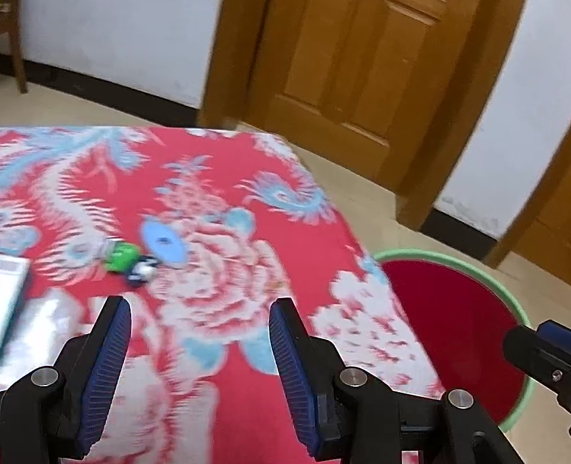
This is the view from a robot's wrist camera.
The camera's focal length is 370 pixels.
Tell me if the red flowered tablecloth at pixel x=212, y=430 is beyond 20 inches from the camera. Return a boolean.
Answer: False
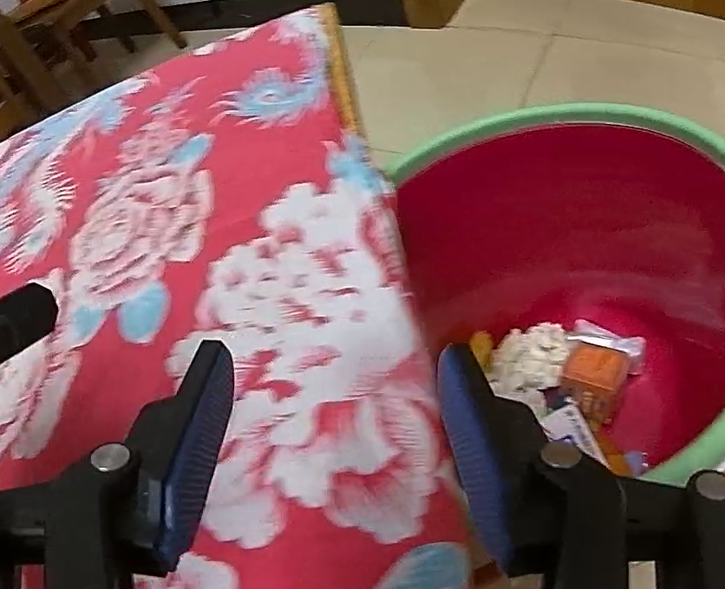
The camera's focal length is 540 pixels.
Tell me if the orange packet at pixel x=598, y=368 is beyond 10 inches from the camera. Return a boolean.
Answer: True
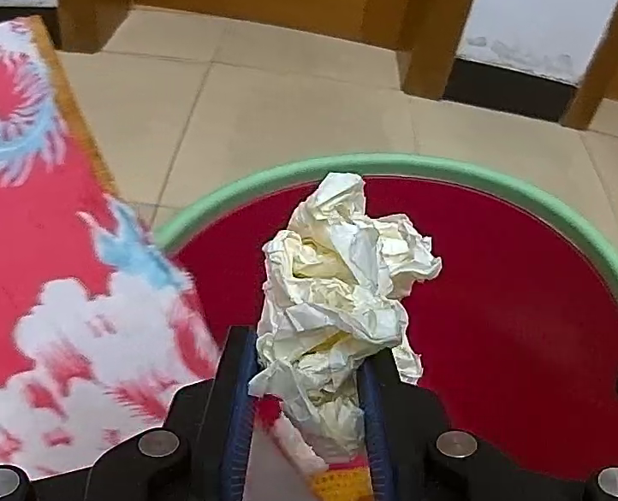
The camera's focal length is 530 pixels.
Tell me if the spot at pixel x=586, y=345 is beyond 17 inches from the camera. Return a boolean.
Answer: False
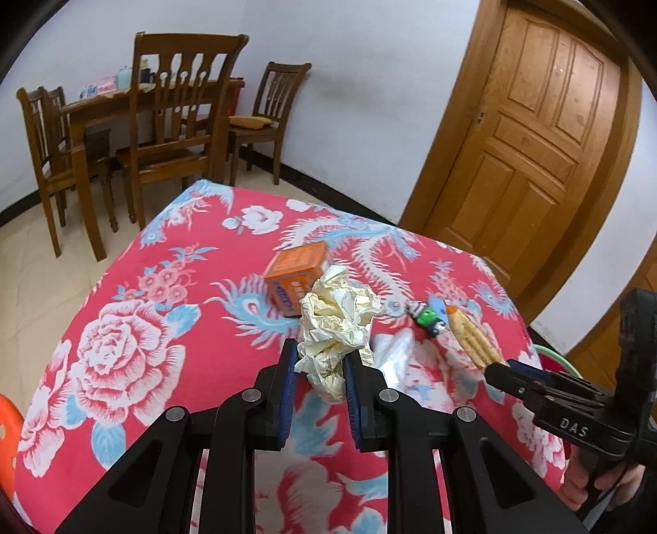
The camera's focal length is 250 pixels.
Tell me if the spot at pixel x=135, y=378 is beyond 10 inches from the camera. Return a boolean.
Answer: False
